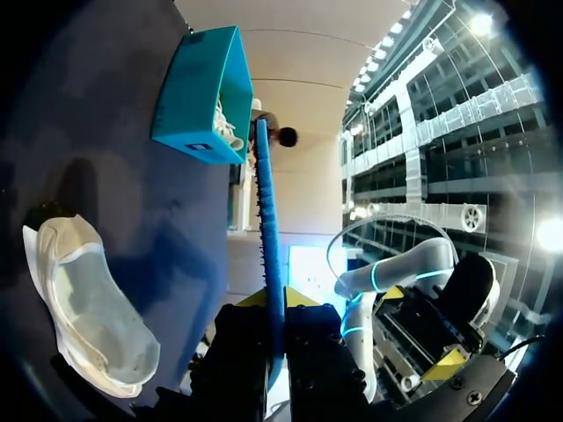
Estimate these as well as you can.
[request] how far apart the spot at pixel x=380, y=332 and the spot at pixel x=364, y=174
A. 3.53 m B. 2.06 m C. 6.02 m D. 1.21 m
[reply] C. 6.02 m
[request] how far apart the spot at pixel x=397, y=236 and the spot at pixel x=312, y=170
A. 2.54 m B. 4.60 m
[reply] B. 4.60 m
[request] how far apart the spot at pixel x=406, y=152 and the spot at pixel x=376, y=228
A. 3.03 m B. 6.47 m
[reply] A. 3.03 m
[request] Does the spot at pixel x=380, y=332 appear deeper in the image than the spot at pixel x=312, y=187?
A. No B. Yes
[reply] B. Yes
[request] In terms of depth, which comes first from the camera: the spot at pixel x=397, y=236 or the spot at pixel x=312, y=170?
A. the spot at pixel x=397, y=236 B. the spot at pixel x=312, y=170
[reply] B. the spot at pixel x=312, y=170
